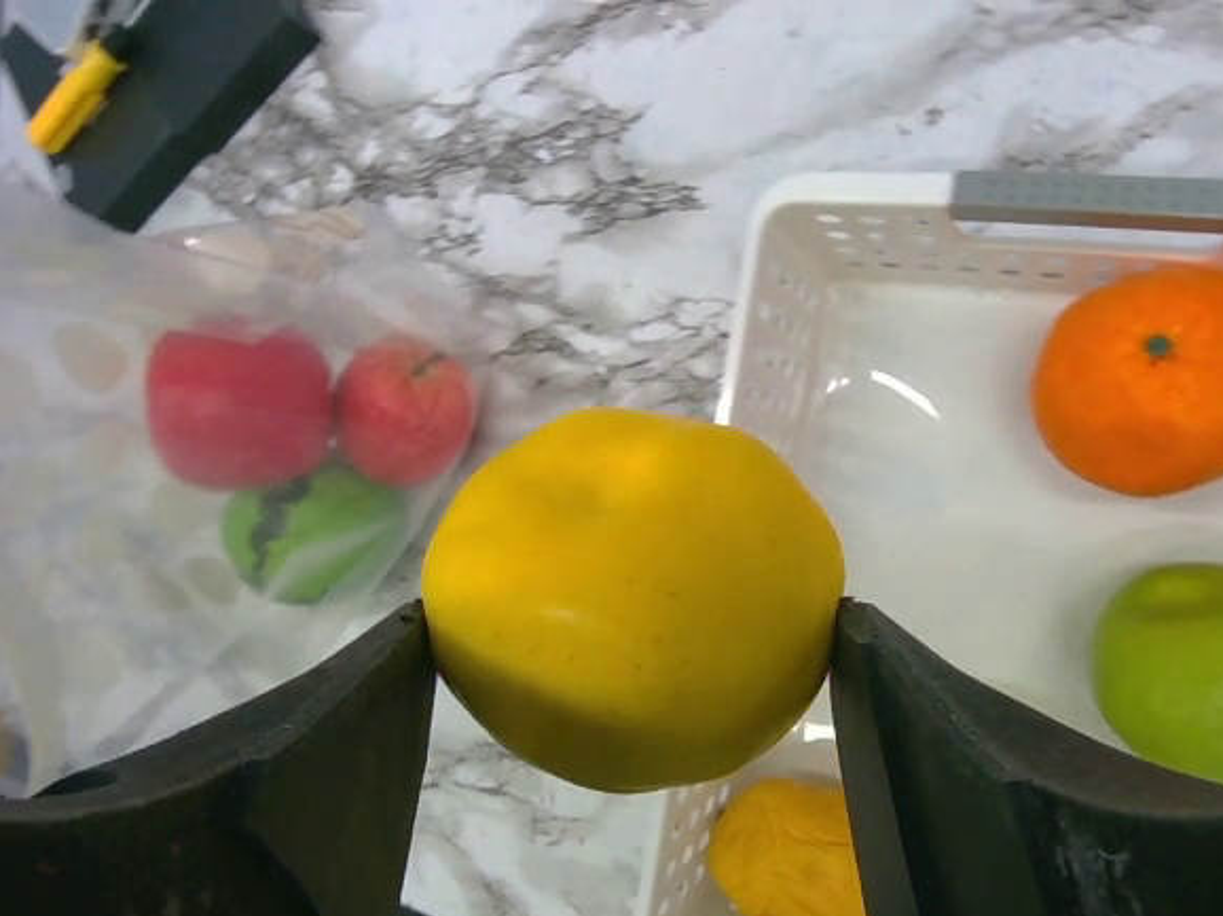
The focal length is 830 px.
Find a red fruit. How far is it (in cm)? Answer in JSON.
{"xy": [405, 396], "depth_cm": 37.2}
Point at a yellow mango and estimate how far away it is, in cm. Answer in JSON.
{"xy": [635, 572], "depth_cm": 12.3}
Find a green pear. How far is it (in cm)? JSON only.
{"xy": [1213, 656], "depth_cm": 24.4}
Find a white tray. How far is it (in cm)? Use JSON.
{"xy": [898, 307], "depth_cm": 34.1}
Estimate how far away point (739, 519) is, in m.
0.131
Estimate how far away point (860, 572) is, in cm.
34.8
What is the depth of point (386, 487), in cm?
38.5
